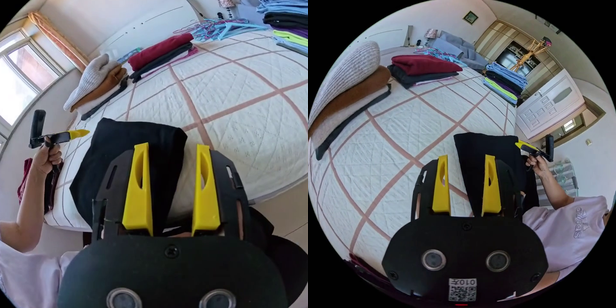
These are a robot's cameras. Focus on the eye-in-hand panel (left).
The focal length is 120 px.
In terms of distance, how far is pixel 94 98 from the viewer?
0.60 meters

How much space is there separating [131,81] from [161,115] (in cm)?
48.8

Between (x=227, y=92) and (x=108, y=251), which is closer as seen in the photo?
(x=108, y=251)

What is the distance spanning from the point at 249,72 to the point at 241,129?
0.19 meters

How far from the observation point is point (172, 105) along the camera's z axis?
0.27 meters

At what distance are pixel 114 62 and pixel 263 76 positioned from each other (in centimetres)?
77.4

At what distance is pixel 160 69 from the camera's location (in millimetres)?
485

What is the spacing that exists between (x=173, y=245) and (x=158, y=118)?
259mm

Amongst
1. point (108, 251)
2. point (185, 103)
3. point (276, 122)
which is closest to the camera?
point (108, 251)

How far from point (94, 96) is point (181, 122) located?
1.923 feet

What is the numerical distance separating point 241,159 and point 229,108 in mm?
103

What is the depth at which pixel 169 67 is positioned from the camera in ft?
1.48

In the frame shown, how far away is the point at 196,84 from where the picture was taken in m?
0.27

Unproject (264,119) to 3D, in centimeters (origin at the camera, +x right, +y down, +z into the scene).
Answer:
(17.8, -6.2, 14.1)

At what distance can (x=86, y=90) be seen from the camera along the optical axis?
0.56 m

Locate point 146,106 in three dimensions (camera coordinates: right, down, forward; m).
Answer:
(-0.024, -0.137, 0.340)

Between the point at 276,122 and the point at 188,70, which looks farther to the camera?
the point at 188,70

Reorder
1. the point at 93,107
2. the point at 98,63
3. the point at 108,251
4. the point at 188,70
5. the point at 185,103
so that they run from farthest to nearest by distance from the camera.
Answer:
the point at 93,107 > the point at 98,63 > the point at 188,70 > the point at 185,103 > the point at 108,251

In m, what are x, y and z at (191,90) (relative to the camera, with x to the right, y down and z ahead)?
(0.087, -0.160, 0.269)

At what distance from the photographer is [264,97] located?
153 mm

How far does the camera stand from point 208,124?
0.20 meters

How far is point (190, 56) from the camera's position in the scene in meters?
0.43

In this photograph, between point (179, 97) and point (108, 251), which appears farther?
point (179, 97)
